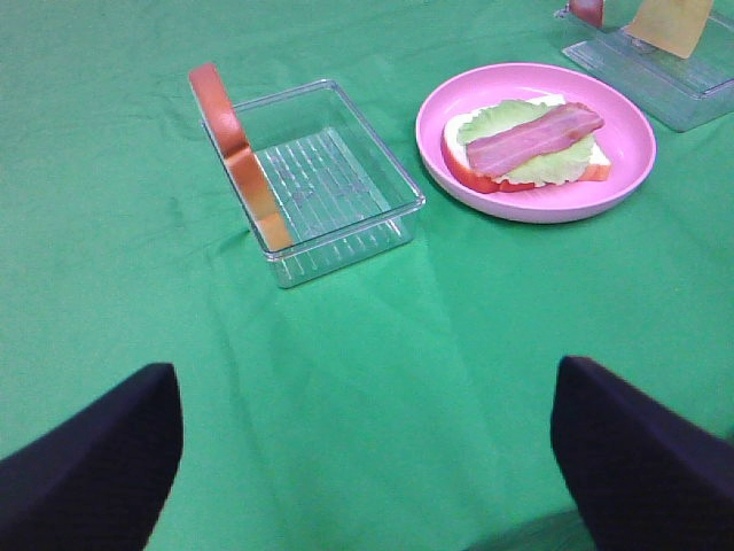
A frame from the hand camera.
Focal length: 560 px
<question>Okay, and how long is the bacon at column 498, row 154? Report lengths in meters. Leave out the unit.</question>
<answer>0.128</answer>
<question>Quick one: depth of the plate? Report lengths in meters. Leave out the unit.</question>
<answer>0.528</answer>
<question>Estimate the real-world distance between the plate at column 625, row 137 and the bacon at column 498, row 154. Report lengths in meters. Leave out the unit.</question>
<answer>0.131</answer>
